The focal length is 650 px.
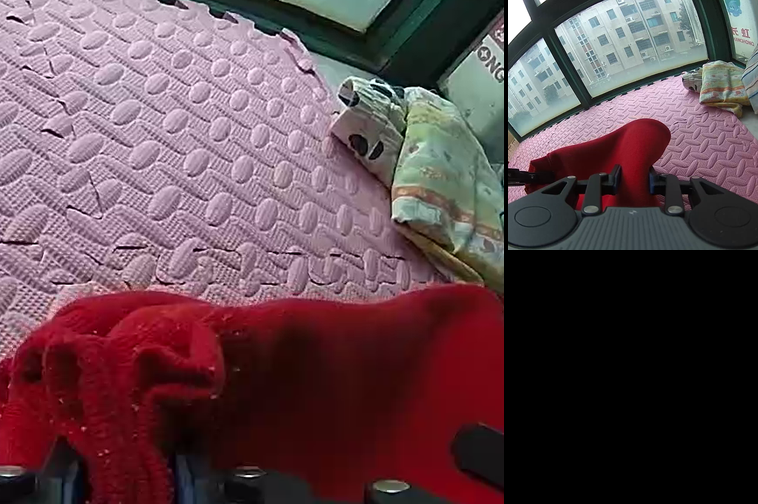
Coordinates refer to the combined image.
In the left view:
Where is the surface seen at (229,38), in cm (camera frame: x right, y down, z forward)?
(-1.5, -18.7, 55.2)

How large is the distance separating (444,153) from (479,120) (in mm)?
489

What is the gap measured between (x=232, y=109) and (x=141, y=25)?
0.323 ft

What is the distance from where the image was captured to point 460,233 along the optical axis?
510 millimetres

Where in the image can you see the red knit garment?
[344, 370]

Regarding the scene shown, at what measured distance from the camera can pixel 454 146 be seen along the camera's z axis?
541mm

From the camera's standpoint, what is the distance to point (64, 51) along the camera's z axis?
399mm

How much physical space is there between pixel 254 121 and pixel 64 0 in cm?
16.8

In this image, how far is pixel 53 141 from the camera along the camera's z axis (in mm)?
340

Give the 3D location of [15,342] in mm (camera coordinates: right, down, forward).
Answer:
(-95, 37, 249)

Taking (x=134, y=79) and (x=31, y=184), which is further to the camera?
(x=134, y=79)

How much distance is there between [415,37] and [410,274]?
14.82 inches

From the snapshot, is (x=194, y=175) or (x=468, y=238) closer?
(x=194, y=175)

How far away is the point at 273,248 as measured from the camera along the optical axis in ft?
1.28

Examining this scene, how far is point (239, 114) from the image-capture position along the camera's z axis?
18.78 inches

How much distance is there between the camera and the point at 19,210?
294 mm

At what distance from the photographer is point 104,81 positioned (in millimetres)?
402
